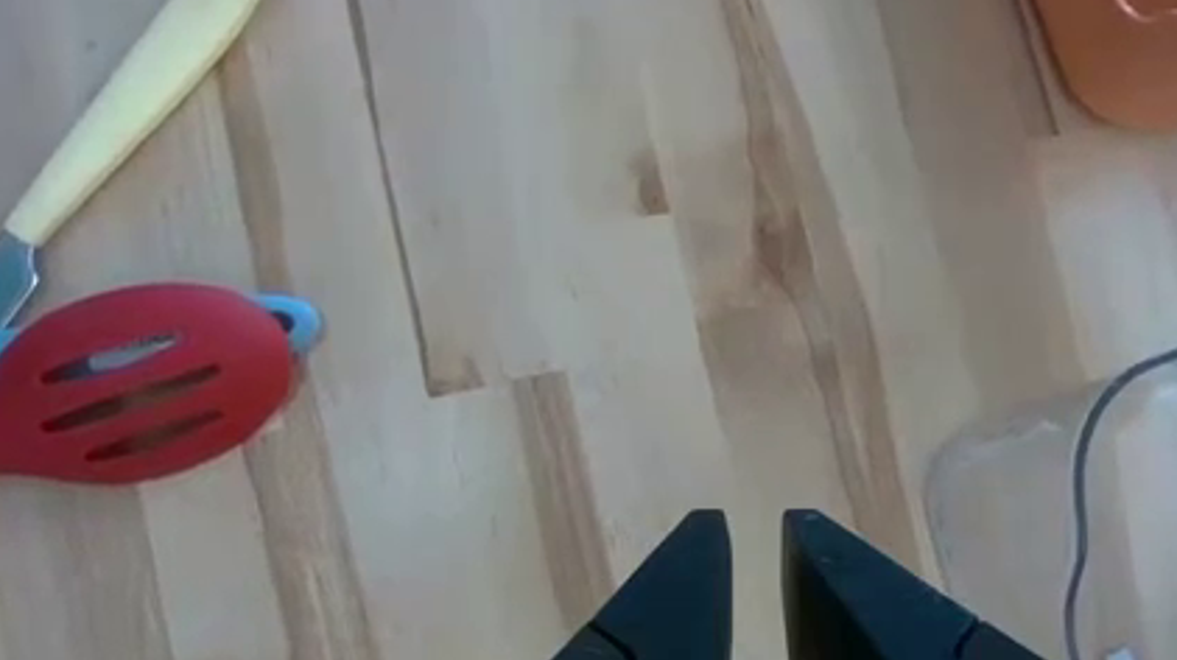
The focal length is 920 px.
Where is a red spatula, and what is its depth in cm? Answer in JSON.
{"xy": [141, 381], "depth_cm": 25.0}
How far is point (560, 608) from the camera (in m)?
0.284
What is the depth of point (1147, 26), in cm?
26.8
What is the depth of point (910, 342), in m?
0.310
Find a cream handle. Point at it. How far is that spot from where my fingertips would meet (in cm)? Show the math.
Where the fingertips would meet: at (775, 563), depth ~ 10.9 cm
Cream handle: at (197, 26), depth ~ 27.3 cm
Ahead = object depth - fingertip depth = 27.3 - 10.9 = 16.4 cm
Right of the fingertips ~ -15.8 cm
Down from the fingertips ~ -13.3 cm
Straight-line distance = sqrt(ahead**2 + right**2 + down**2) = sqrt(16.4**2 + (-15.8)**2 + (-13.3)**2) = 26.4 cm
